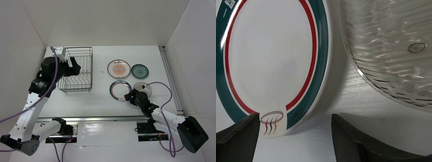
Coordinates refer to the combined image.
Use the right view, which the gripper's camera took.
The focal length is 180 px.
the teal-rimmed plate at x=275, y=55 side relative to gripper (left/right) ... Left
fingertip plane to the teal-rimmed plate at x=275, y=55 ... 3 inches
